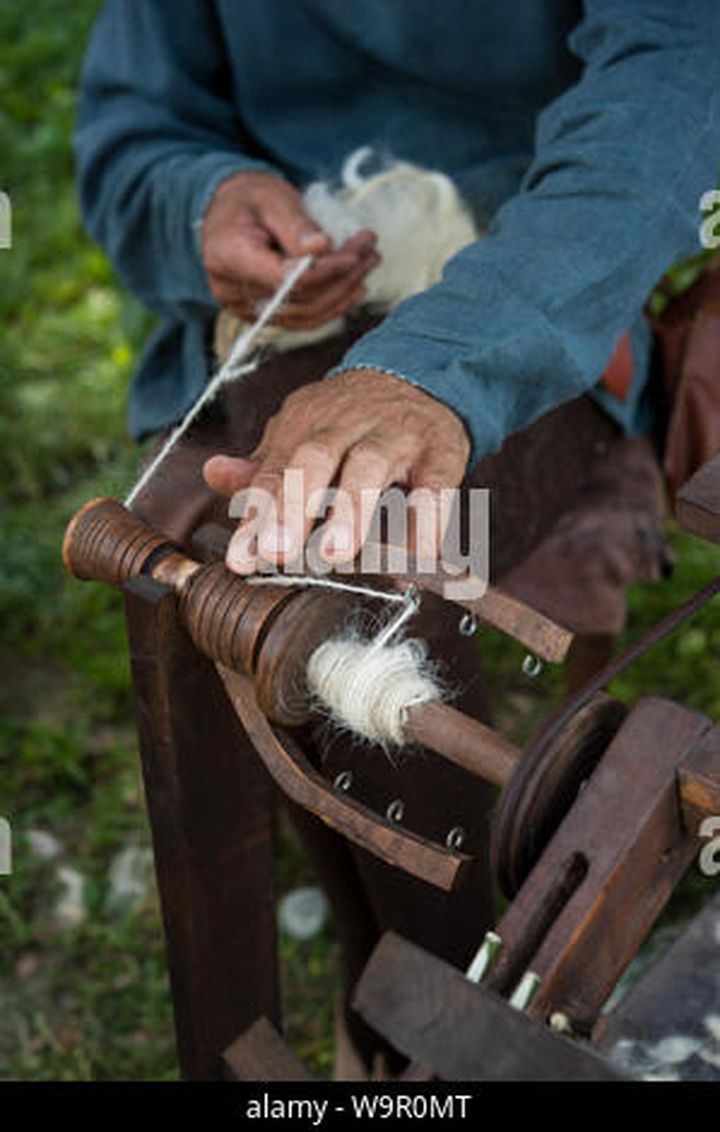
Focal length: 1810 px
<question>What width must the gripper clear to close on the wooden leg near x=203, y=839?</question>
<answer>The wooden leg near x=203, y=839: about 6.8 centimetres.</answer>
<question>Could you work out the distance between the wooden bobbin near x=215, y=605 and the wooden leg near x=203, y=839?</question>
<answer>About 17.5 centimetres.</answer>
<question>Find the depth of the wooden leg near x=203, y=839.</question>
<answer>The depth is 104.4 centimetres.</answer>
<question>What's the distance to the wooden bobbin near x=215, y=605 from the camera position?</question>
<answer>Around 93.7 centimetres.</answer>
